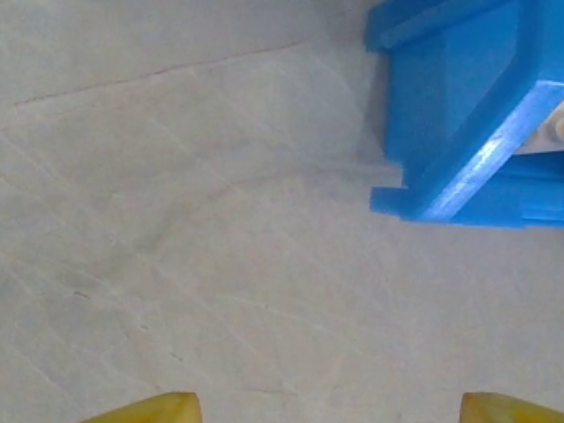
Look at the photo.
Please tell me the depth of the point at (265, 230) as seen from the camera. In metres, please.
0.230 metres
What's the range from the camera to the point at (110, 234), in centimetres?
21.7 centimetres
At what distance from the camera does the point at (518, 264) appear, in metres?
0.257 metres
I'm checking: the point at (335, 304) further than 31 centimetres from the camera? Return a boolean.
false
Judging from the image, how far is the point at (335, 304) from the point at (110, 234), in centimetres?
8.5 centimetres
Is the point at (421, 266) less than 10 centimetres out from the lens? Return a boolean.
false
